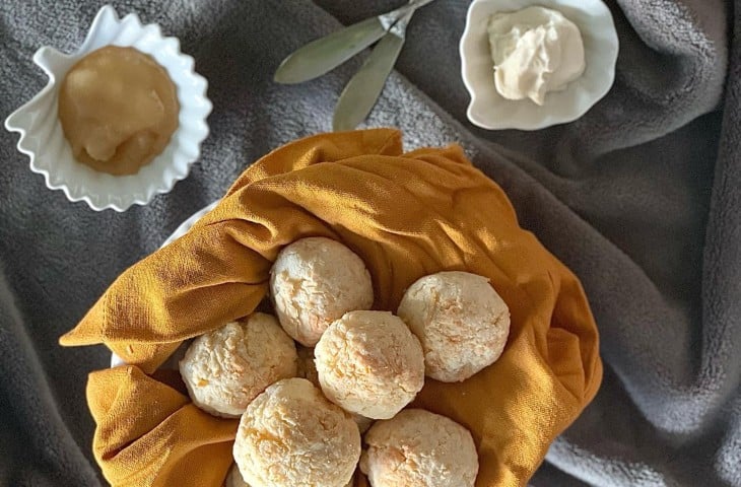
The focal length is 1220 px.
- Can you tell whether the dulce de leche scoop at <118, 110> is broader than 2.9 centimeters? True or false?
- true
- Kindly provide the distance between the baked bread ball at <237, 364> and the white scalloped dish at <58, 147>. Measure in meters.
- approx. 0.176 meters
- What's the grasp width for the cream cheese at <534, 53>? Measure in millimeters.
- approx. 49 millimeters
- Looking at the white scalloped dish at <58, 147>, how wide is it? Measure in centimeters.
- approx. 9.8 centimeters
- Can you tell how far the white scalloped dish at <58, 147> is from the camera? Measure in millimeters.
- approx. 626 millimeters
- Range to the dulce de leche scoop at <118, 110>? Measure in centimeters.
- approx. 61.9 centimeters
